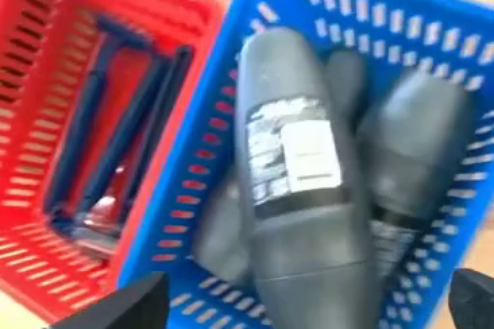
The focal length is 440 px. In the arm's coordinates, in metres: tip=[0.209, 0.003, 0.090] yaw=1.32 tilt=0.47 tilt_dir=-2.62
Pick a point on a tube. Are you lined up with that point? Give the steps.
Tube: pixel (300, 197)
Spot straight below the gripper: (346, 278)
Error right in the picture ≈ -0.014 m
Error up in the picture ≈ 0.025 m
Picture right, in the arm's axes = (cos(yaw), sin(yaw)) = (cos(1.32), sin(1.32)) = (0.248, 0.969)
Picture up, in the arm's axes = (-sin(yaw), cos(yaw)) = (-0.969, 0.248)
Move = error right · picture right + error up · picture up = -0.014 · (0.248, 0.969) + 0.025 · (-0.969, 0.248) = (-0.028, -0.007) m
New position = tip + move = (0.209, 0.003) + (-0.028, -0.007) = (0.181, -0.004) m
Distance to move = √((-0.028)² + (-0.007)²) = 0.029 m
Lined up (within 0.02 m)? 0.029 ≥ 0.02, so no
